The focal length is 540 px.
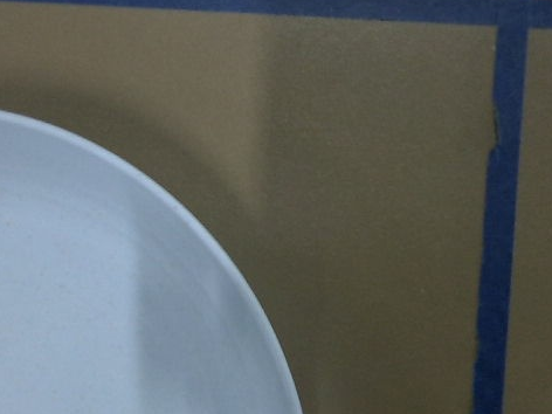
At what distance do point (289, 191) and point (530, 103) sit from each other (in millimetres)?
83

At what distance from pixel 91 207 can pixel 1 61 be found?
6.5 cm

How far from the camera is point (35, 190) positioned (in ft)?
0.58

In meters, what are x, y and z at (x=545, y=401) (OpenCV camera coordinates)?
(0.085, 0.062, 0.168)

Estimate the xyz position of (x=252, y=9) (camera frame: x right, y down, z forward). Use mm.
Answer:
(-8, -66, 183)

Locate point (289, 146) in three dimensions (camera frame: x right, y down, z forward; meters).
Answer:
(0.005, -0.020, 0.180)

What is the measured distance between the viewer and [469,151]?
0.17m

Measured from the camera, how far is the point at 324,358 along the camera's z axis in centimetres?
17.5

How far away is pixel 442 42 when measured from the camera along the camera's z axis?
17.6cm

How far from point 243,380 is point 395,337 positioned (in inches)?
1.99

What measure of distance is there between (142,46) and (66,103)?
3.3 centimetres

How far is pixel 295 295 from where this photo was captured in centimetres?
17.7

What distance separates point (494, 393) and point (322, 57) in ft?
0.40

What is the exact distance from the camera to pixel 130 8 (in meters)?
0.19

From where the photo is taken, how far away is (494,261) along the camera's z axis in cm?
17.1

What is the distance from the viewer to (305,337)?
0.18 m

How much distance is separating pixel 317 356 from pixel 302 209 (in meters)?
0.05

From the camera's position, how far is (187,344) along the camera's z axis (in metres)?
0.17
